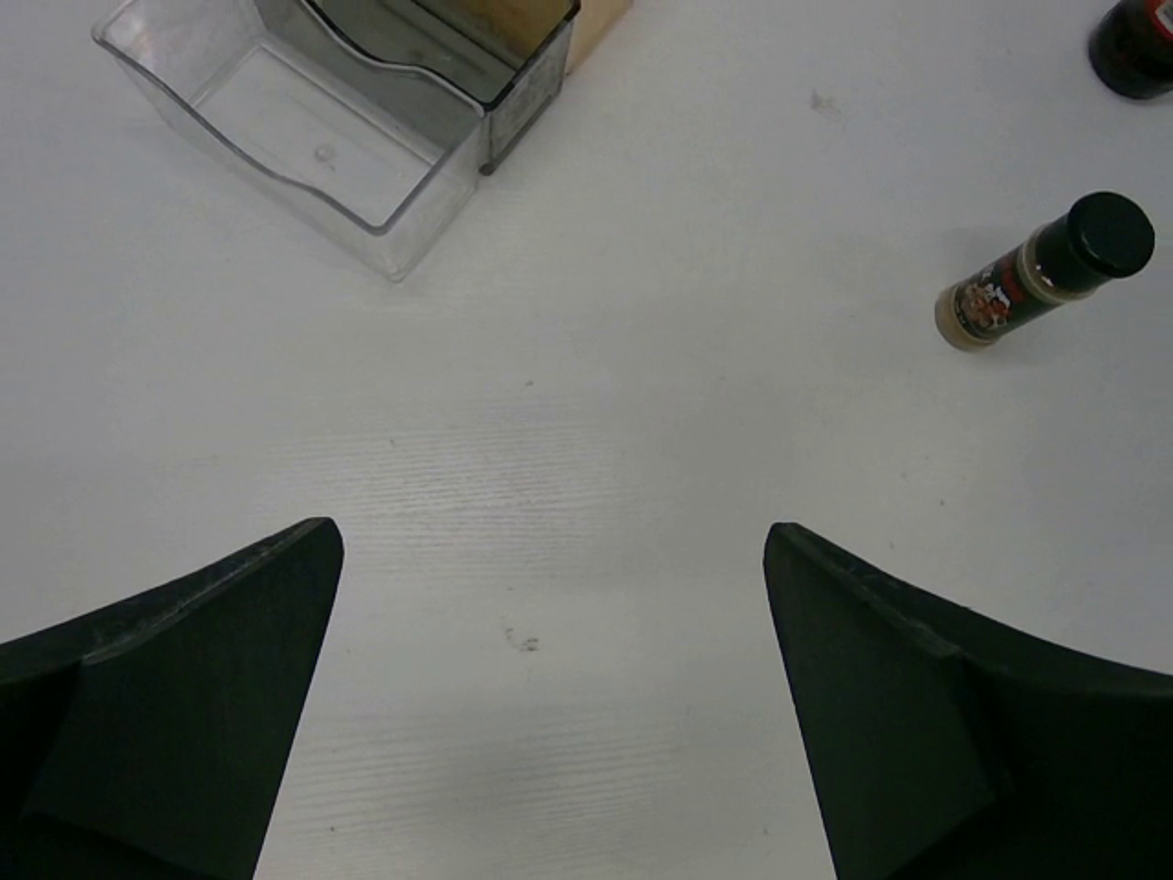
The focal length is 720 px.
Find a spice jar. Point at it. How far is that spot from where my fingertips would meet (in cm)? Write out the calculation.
Where the fingertips would meet: at (551, 533), depth ≈ 14.9 cm
Spice jar: at (1045, 270), depth ≈ 32.7 cm
Forward = object depth - fingertip depth = 32.7 - 14.9 = 17.8 cm
Right of the fingertips ≈ 22.2 cm
Down from the fingertips ≈ -10.1 cm
Distance = √(forward² + right² + down²) = √(17.8² + 22.2² + (-10.1)²) = 30.2 cm
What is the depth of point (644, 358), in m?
0.381
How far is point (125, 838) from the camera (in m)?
0.080
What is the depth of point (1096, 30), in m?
0.455
